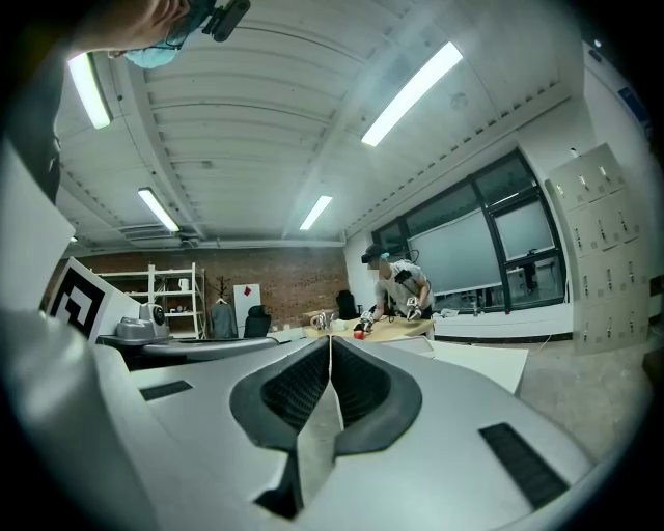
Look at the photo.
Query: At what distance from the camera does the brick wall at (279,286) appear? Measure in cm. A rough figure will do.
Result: Approximately 377 cm.
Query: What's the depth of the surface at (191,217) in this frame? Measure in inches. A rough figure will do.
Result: I'd say 85 in.
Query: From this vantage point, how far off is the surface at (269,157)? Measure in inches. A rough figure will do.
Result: Estimated at 66 in.
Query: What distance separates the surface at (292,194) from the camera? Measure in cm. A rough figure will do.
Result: About 254 cm.
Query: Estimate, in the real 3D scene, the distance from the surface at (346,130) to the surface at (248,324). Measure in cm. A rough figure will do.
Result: Best guess: 273 cm.
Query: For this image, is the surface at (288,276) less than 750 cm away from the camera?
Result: yes
